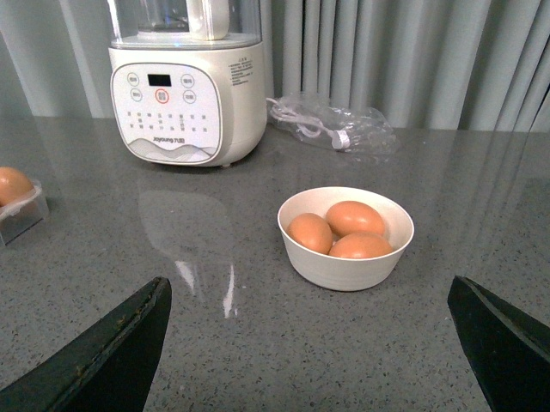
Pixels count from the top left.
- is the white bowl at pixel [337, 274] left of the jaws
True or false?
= false
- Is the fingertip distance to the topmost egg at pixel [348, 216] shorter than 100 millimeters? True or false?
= false
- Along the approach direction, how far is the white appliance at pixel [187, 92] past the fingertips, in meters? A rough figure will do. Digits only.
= 0.36
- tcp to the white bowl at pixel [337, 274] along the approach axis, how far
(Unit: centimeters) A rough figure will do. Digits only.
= 13
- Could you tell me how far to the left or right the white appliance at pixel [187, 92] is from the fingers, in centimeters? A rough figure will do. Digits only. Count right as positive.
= -12
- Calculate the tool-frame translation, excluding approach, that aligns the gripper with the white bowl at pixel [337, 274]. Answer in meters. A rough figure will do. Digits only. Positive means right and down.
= 0.04, 0.11
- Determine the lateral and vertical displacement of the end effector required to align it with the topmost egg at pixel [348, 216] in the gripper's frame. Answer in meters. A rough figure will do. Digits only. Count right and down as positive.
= 0.06, 0.10
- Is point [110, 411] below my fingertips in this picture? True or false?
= true
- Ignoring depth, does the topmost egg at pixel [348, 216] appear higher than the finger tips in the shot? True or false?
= true
